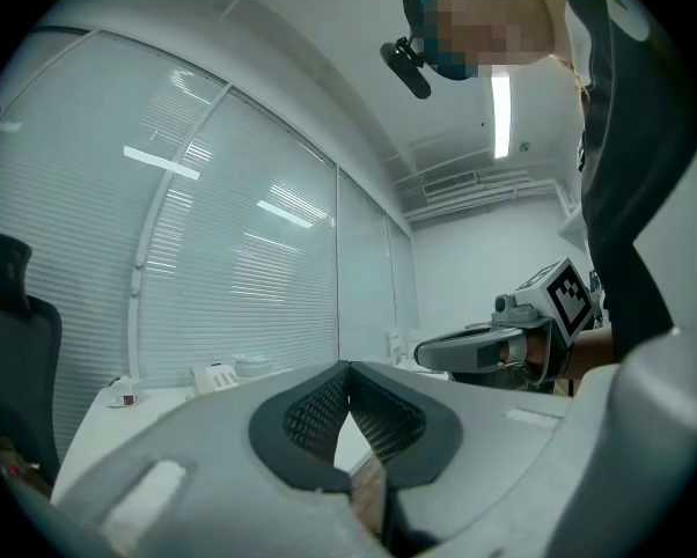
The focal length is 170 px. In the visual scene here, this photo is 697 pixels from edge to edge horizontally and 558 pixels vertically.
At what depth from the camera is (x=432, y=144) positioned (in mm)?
2054

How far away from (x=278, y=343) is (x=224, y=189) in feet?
2.638

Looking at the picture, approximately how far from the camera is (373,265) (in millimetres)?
1746

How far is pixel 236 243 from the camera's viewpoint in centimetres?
71.2

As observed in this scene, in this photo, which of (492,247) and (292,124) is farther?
(492,247)

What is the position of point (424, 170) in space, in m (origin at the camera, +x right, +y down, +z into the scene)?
(1.183, -1.682, 2.347)

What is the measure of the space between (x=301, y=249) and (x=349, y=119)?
2017 millimetres

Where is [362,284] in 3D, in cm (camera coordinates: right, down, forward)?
(12.8, 4.6, 153.7)

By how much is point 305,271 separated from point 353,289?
0.497 meters

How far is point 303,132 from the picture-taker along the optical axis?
1103 millimetres

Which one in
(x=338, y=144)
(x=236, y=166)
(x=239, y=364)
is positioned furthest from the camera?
(x=338, y=144)

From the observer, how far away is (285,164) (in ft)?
3.217

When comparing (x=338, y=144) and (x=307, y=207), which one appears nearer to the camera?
(x=307, y=207)

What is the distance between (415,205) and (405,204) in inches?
7.03

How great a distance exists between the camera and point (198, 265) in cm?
56.7

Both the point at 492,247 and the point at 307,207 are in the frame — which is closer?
the point at 307,207

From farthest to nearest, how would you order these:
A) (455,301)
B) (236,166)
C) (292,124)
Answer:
(455,301)
(292,124)
(236,166)

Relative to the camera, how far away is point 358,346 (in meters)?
1.355

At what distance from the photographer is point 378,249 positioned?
6.223 ft

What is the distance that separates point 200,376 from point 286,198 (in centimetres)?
98.5

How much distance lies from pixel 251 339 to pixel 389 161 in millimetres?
2966

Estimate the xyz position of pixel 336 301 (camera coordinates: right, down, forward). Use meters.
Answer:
(-0.086, 0.161, 1.233)

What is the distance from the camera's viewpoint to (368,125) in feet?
6.143
